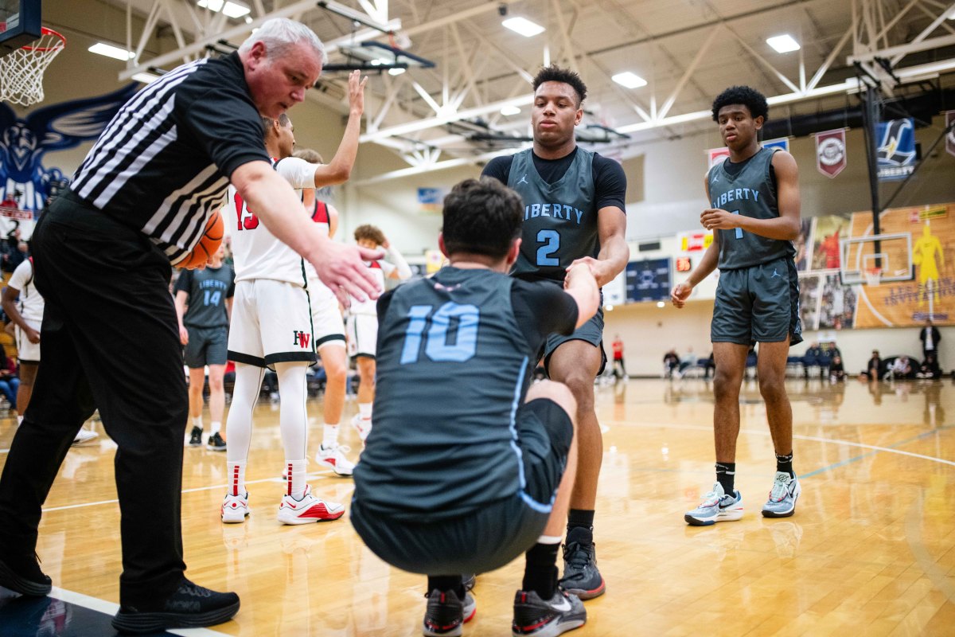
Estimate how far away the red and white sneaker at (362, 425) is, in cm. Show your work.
Edge pixels: (361, 413), (361, 440)
Real span parallel to the image plane ≈ 23.9 cm
Apparent span = 440 - 413 = 27 px
Focal length ≈ 750 px
Depth = focal length · real span / apparent span = 750 · 23.9 / 27 = 663.9 cm
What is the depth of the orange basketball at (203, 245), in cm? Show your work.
Edge pixels: (220, 212), (180, 268)
Real span parallel to the image plane ≈ 25.3 cm
Apparent span = √((220 - 180)² + (268 - 212)²) = 69 px
Depth = focal length · real span / apparent span = 750 · 25.3 / 69 = 275.0 cm
